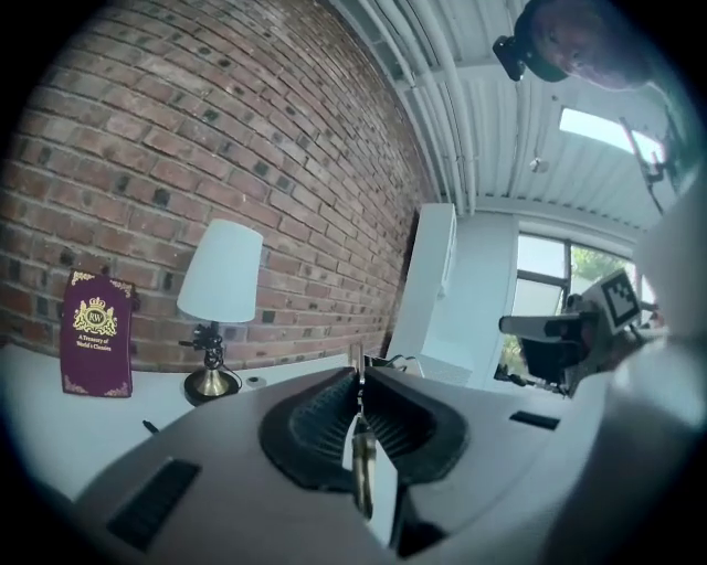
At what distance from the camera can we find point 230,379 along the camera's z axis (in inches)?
12.70

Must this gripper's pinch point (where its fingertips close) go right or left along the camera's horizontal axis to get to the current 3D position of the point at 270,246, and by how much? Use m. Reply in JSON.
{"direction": "left", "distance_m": 0.256}

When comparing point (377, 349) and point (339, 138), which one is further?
point (377, 349)

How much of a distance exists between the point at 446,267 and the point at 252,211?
4.165 feet

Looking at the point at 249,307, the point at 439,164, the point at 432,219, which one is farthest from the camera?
the point at 439,164

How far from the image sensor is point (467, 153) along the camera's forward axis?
106.7 cm

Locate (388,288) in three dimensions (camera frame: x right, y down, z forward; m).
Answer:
(0.240, 0.035, 1.142)

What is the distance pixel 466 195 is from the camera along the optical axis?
178.1cm

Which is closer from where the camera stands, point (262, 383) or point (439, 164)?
point (262, 383)

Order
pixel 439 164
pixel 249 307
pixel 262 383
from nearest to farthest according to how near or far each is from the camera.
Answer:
1. pixel 249 307
2. pixel 262 383
3. pixel 439 164

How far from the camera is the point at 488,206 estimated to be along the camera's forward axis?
1827 millimetres

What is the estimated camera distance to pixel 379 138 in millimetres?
745

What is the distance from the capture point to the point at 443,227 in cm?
111.9

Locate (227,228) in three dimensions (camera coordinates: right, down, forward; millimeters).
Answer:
(-226, -98, 246)

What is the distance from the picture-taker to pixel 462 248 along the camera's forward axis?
2012 mm

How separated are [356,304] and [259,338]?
0.508 m

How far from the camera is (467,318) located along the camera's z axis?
183.3cm

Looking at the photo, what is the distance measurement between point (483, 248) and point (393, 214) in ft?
5.582

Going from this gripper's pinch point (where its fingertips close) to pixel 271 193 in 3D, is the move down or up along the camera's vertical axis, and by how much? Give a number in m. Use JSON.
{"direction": "up", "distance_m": 0.315}

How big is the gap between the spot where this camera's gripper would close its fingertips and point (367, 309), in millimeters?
867

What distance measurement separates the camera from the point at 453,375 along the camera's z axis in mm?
907

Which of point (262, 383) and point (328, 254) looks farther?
point (328, 254)

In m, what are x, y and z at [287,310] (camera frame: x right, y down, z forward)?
(-0.227, 0.093, 0.544)

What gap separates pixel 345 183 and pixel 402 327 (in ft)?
3.221

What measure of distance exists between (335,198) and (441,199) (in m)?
2.139

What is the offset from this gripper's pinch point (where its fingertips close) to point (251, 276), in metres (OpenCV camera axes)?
(-0.208, -0.067, 0.184)

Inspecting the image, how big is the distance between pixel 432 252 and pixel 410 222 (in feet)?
1.036
